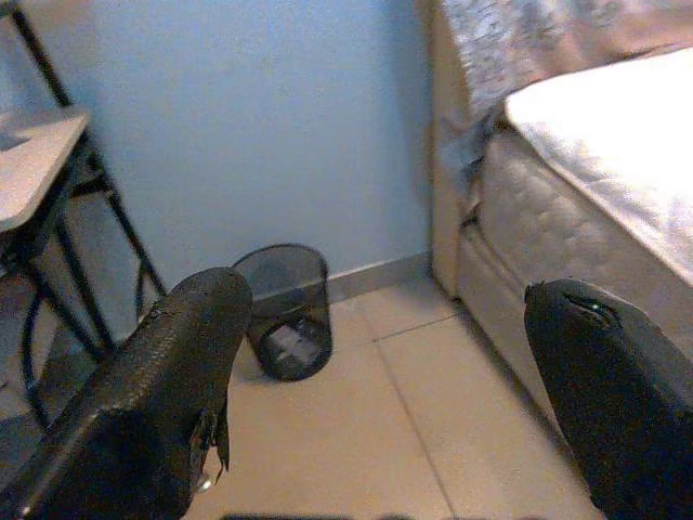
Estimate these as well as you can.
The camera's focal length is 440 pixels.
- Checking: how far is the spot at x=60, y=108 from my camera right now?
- approx. 78.1 centimeters
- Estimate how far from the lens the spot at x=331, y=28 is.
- approx. 85.9 centimeters
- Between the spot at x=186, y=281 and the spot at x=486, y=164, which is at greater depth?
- the spot at x=486, y=164
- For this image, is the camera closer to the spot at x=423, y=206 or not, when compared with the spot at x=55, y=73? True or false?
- false
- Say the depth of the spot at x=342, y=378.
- approx. 105.9 centimeters
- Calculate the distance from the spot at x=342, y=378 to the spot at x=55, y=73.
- approx. 83.0 centimeters
